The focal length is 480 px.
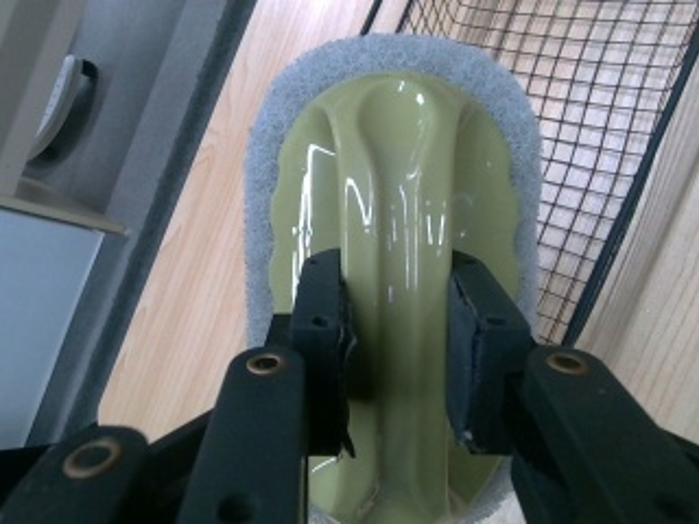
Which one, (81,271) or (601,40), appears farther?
(81,271)

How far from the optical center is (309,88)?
111mm

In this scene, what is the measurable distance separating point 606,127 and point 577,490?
0.912ft

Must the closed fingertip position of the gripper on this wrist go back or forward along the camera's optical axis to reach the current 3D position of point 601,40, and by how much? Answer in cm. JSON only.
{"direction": "forward", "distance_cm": 17.4}

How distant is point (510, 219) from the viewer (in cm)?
10.4

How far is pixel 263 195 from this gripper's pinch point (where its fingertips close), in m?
0.039

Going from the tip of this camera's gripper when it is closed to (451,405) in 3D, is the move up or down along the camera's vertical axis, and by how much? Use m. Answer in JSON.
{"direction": "down", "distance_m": 0.019}

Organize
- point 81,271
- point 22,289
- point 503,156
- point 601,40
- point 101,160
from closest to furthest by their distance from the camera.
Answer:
point 503,156 → point 601,40 → point 22,289 → point 81,271 → point 101,160

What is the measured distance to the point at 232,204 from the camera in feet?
1.377

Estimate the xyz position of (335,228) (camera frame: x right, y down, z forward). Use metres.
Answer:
(-0.003, -0.007, 0.100)

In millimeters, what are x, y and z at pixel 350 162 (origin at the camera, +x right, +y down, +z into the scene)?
(0, -19, 90)

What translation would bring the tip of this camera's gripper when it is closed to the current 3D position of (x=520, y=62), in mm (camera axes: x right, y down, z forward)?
(105, -139, 198)

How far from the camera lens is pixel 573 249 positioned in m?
0.279

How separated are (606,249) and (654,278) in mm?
87

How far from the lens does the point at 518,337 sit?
76 millimetres

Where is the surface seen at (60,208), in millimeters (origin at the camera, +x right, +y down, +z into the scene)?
(-801, -148, 1290)

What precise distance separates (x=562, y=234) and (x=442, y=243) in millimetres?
224

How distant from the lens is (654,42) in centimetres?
27.4

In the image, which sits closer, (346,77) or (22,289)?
(346,77)

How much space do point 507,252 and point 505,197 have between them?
0.040 feet

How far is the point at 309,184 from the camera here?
0.103 m

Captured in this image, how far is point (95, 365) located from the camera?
1424 mm

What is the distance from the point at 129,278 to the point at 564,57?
4.456 feet

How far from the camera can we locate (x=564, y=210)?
0.936 feet

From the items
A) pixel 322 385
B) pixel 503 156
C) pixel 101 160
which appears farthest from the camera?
pixel 101 160

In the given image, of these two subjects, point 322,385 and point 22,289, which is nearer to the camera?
point 322,385

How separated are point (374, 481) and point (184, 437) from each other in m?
0.040
